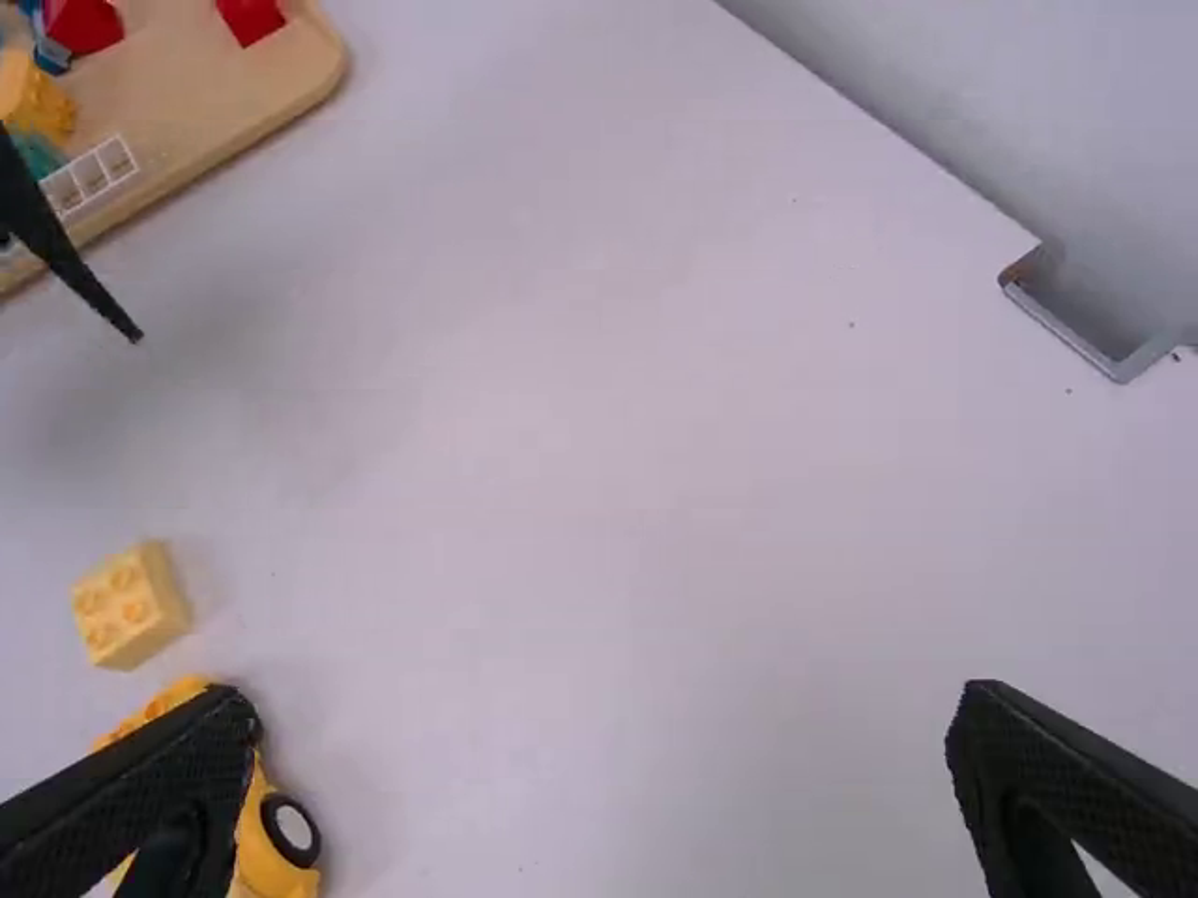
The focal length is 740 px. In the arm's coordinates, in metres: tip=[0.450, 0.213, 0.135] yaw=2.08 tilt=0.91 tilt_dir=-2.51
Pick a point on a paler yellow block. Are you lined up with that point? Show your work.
Paler yellow block: at (131, 608)
Going straight down, the gripper lands at: (687, 777)
Offset right in the image ≈ -0.214 m
Offset up in the image ≈ 0.061 m
Image right, in the arm's axes = (cos(yaw), sin(yaw)) = (cos(2.08), sin(2.08)) = (-0.487, 0.873)
Image up, in the arm's axes = (-sin(yaw), cos(yaw)) = (-0.873, -0.487)
Move = offset right * image right + offset up * image up = -0.214 * (-0.487, 0.873) + 0.061 * (-0.873, -0.487) = (0.051, -0.217) m
Goal = tip + move = (0.450, 0.213) + (0.051, -0.217) = (0.501, -0.004) m
Distance to move = sqrt(0.051^2 + (-0.217)^2) = 0.223 m
Lined up (within 0.02 m)? 0.223 >= 0.02, so no
